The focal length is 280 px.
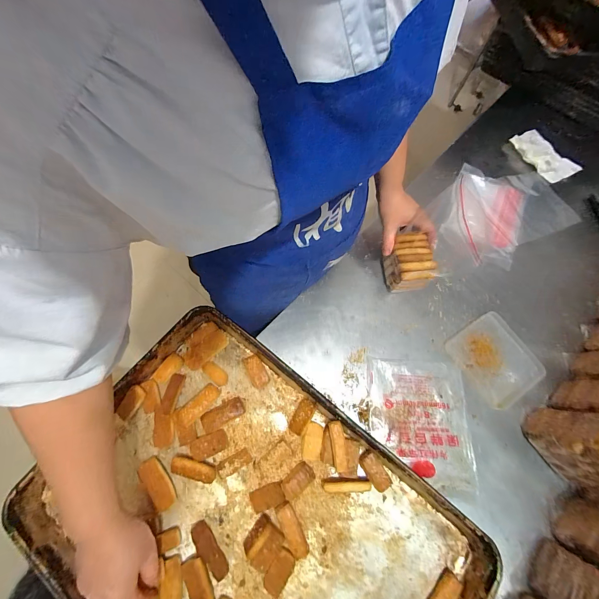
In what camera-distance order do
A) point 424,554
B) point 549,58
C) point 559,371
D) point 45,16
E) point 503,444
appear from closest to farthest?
point 45,16 → point 424,554 → point 503,444 → point 559,371 → point 549,58

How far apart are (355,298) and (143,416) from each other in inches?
17.14

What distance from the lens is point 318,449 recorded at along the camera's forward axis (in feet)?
1.519

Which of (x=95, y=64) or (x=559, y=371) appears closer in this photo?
(x=95, y=64)

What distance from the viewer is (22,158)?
0.447 feet

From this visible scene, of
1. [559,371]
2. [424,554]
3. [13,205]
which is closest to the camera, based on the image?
[13,205]

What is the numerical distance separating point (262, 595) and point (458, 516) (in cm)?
30.5

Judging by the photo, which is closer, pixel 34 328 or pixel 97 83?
pixel 97 83

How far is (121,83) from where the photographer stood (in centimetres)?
13.4

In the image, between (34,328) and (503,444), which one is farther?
(503,444)

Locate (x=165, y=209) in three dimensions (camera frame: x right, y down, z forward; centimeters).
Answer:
(-8.6, -5.8, 18.1)

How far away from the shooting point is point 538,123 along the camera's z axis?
0.758 meters

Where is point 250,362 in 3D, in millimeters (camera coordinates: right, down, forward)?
(-85, 110, 495)

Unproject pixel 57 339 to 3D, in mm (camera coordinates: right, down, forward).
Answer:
(-185, 31, 217)

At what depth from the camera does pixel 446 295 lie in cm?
57.8

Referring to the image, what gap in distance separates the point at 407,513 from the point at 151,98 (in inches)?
22.89

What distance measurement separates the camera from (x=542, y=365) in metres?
0.531

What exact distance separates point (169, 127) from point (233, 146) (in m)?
0.037

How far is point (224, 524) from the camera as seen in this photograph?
1.418 feet

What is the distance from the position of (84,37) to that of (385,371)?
52.9 cm

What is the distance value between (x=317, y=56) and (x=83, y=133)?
135 millimetres

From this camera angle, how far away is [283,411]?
0.487 m

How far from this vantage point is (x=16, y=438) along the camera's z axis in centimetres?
170.2
